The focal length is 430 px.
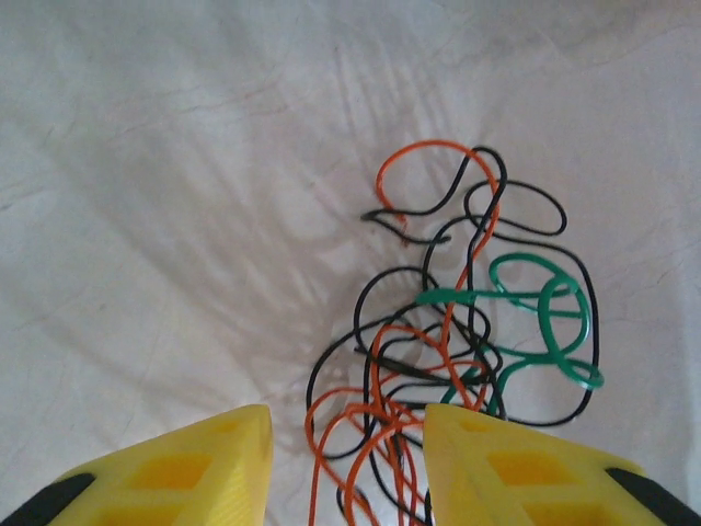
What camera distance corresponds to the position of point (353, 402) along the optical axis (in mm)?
155

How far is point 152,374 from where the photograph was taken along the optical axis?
4.74 inches

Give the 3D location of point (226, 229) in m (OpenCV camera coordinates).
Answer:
(-0.034, -0.010, 0.123)

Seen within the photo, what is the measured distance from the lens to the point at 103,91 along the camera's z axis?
0.337 feet

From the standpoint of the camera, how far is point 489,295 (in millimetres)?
173

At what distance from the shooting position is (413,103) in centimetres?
14.4

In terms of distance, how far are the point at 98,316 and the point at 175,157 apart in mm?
46

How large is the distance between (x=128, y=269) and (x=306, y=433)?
7.9 centimetres

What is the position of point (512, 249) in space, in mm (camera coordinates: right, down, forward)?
(70, -6, 179)

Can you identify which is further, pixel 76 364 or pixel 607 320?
pixel 607 320

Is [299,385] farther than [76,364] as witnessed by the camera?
Yes

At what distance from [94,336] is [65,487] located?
0.06m

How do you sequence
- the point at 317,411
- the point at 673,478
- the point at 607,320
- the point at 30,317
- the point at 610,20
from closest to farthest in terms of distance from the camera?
the point at 30,317 < the point at 317,411 < the point at 610,20 < the point at 607,320 < the point at 673,478

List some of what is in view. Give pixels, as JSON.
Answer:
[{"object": "cables", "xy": [460, 319]}]

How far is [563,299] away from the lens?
0.20 metres

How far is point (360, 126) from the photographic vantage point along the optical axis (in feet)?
0.45

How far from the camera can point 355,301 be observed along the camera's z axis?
0.15 meters
